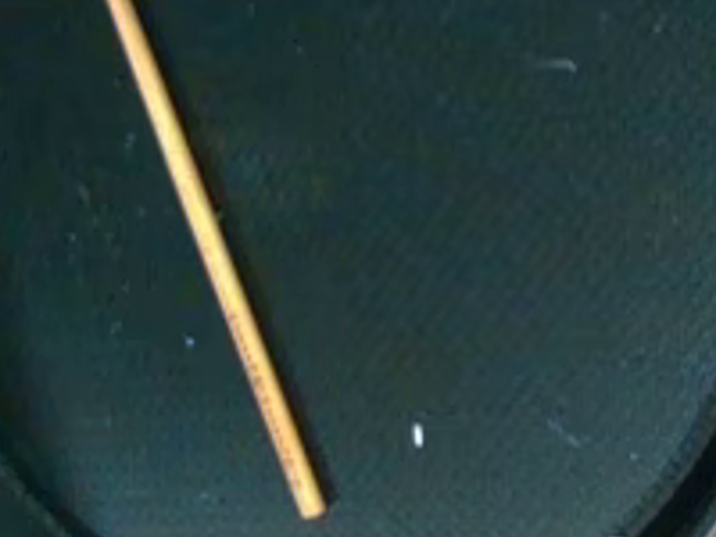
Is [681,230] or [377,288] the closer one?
[681,230]

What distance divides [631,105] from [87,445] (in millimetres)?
237

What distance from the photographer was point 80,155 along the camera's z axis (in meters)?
0.430

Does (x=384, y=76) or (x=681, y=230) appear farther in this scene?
(x=384, y=76)

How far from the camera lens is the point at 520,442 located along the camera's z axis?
1.180 ft

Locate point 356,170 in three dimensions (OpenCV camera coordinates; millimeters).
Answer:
(1, -31, 377)

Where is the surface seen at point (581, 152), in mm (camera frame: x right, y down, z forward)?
(67, -34, 340)

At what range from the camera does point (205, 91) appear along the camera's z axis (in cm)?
40.2

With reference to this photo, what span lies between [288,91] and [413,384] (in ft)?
0.337

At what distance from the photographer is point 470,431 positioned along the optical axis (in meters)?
0.368

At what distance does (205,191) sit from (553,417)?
0.141 meters

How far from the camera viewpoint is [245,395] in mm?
408

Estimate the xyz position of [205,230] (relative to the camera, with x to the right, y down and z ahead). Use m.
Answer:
(-0.049, -0.012, 0.405)

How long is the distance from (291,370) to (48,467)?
0.115m

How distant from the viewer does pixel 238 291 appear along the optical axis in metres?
0.403

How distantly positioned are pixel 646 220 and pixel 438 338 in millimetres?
78

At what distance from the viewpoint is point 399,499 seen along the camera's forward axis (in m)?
0.383

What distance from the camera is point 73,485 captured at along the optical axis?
1.475 ft

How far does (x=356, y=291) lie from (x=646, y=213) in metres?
0.100

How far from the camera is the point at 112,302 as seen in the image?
431 mm
